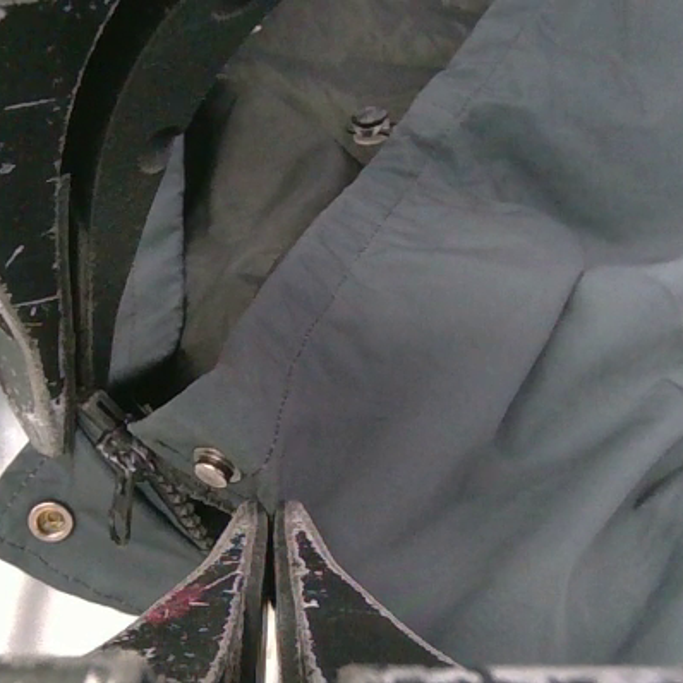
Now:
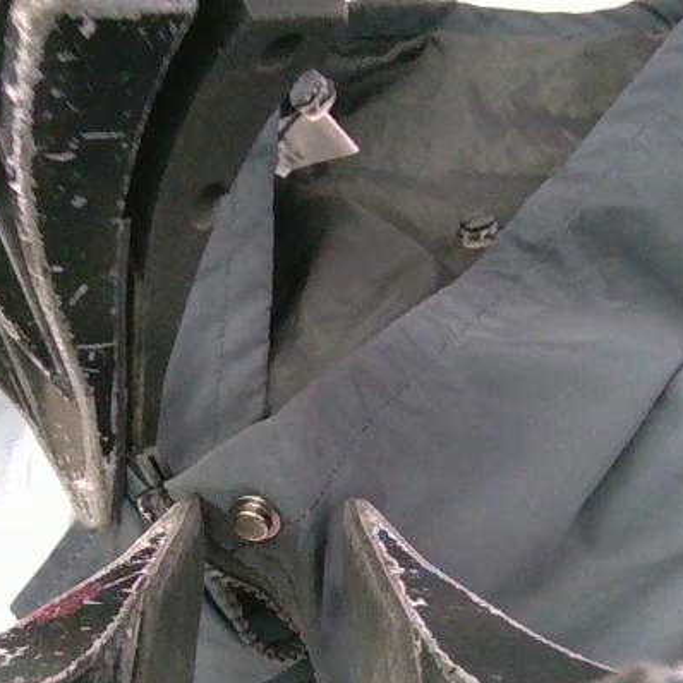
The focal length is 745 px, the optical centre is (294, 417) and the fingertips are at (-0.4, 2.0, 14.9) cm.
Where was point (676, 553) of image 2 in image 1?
[583, 449]
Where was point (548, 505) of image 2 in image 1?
[474, 414]
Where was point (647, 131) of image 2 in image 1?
[526, 32]
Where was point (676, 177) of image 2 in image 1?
[553, 79]
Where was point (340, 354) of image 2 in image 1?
[257, 246]
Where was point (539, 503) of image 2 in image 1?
[466, 413]
